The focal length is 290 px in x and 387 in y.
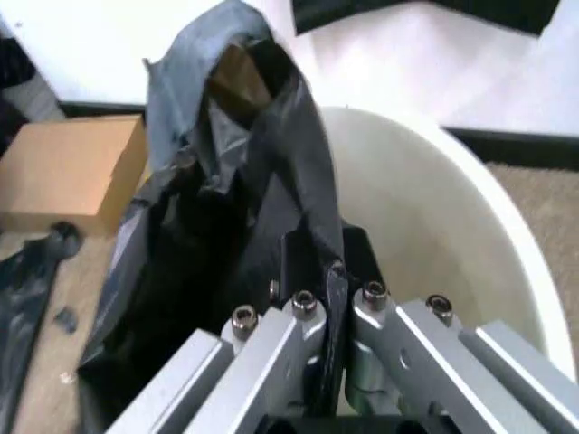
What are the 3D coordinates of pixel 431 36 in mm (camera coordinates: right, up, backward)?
(205, 195, -414)

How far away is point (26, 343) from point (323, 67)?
59.8cm

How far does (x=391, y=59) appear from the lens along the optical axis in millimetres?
452

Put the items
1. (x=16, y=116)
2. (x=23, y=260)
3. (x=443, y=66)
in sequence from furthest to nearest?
(x=16, y=116) > (x=23, y=260) > (x=443, y=66)

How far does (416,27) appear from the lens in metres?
0.41

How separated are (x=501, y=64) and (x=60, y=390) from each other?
2.475ft

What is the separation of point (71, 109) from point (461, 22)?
0.86m

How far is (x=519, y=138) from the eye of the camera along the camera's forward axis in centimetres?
47.4

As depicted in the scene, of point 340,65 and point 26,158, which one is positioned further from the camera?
point 26,158

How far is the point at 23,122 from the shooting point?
2.242 ft

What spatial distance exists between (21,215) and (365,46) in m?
0.67

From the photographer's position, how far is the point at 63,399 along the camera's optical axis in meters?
0.45

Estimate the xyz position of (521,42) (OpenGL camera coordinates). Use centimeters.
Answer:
(31.5, 17.8, -38.9)

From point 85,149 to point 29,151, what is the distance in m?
0.14

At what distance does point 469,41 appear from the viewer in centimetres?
40.3

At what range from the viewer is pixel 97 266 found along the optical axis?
52.9cm

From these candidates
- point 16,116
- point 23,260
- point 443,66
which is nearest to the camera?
point 443,66

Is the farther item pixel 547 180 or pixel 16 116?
pixel 16 116

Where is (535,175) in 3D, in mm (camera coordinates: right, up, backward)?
(405, 54, -473)

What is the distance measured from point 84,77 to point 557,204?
36.64 inches

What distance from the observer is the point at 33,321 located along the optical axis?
495 millimetres

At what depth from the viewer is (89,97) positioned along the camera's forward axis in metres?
0.71

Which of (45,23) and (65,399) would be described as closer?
(65,399)
